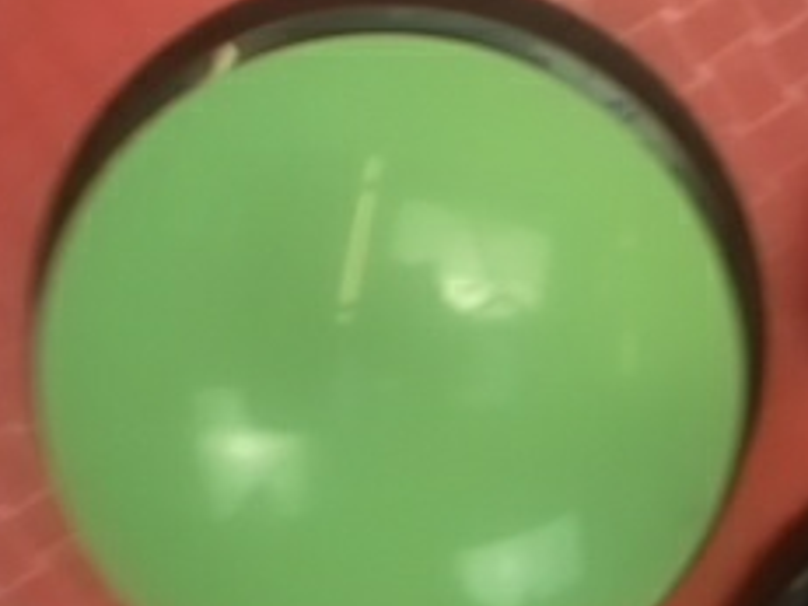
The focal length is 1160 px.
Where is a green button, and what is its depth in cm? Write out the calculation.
Position in the image: (400, 359)
Opposite edges: (78, 533), (707, 218)
Size in the image = √((707 − 78)² + (533 − 218)²) = 703 px
Actual size ≈ 7.0 cm
Depth = focal length × actual size / size in the image = 1160 × 7.0 / 703 = 11.6 cm
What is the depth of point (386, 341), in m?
0.11
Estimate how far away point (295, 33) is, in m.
0.11
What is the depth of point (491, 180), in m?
0.11
